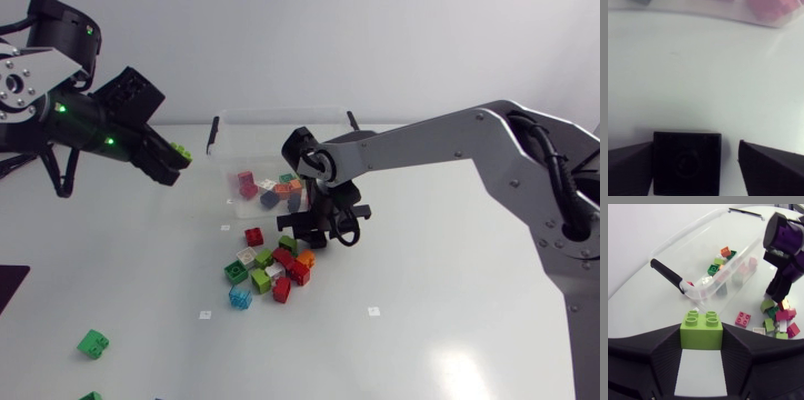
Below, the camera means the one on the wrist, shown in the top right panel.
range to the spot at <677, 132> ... 11.7 cm
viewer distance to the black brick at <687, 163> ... 11.6 cm
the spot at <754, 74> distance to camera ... 12.8 cm
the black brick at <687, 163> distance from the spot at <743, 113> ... 4.3 cm
